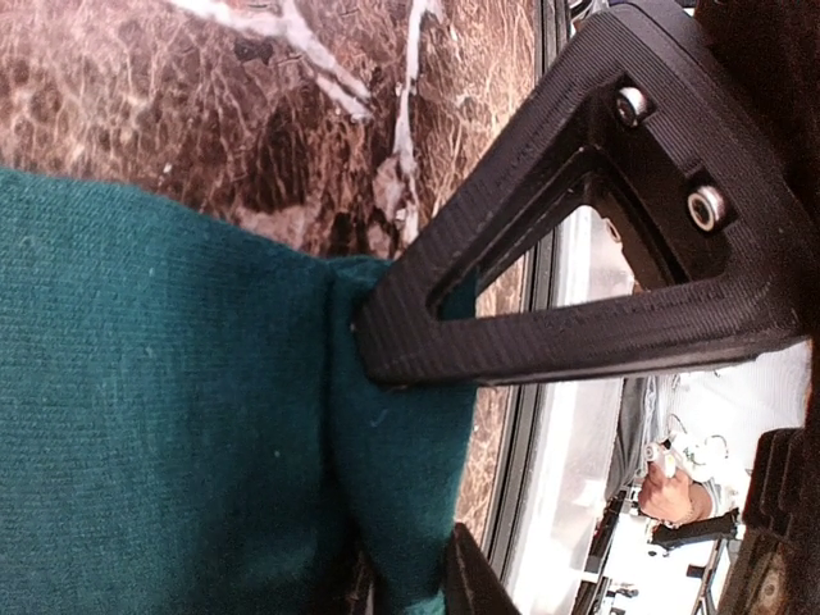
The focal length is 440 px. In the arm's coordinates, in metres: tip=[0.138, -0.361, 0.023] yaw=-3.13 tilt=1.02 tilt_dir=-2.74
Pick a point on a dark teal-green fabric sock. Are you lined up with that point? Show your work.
Dark teal-green fabric sock: at (200, 441)
Spot straight below the gripper: (381, 528)
Offset right in the picture ≈ -0.043 m
Offset up in the picture ≈ 0.036 m
Picture right, in the arm's axes = (cos(yaw), sin(yaw)) = (cos(-3.13), sin(-3.13)) = (-1.000, -0.012)
Picture up, in the arm's axes = (-sin(yaw), cos(yaw)) = (0.012, -1.000)
Move = offset right · picture right + offset up · picture up = -0.043 · (-1.000, -0.012) + 0.036 · (0.012, -1.000) = (0.043, -0.035) m
Target = tip + move = (0.138, -0.361) + (0.043, -0.035) = (0.181, -0.396) m
Distance to move = √(0.043² + (-0.035)²) = 0.055 m
Lined up (within 0.02 m)? 0.055 ≥ 0.02, so no
